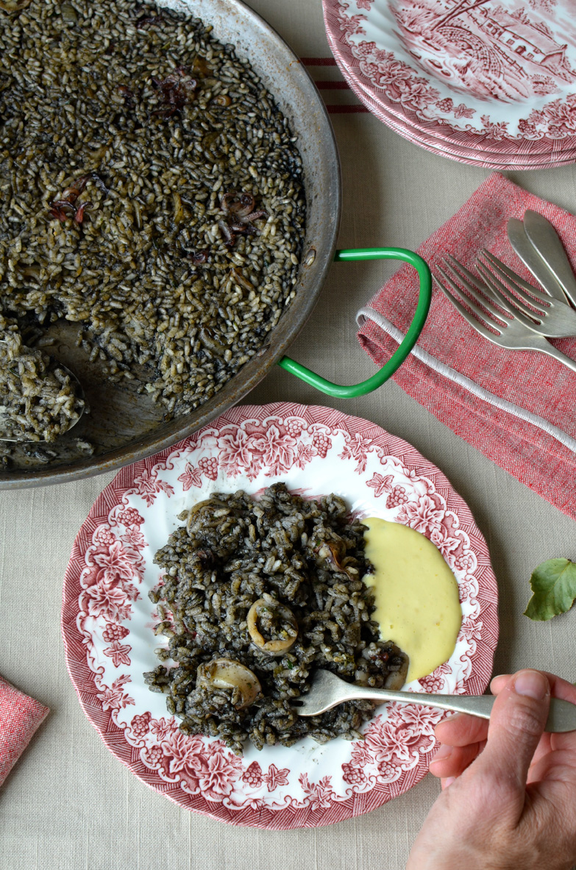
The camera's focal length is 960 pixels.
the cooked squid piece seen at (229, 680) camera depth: 0.516 m
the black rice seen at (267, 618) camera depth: 0.521 m
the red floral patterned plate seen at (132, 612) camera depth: 0.558 m
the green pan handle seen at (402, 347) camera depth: 0.545 m
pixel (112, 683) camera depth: 0.539 m
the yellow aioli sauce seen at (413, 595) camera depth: 0.558 m
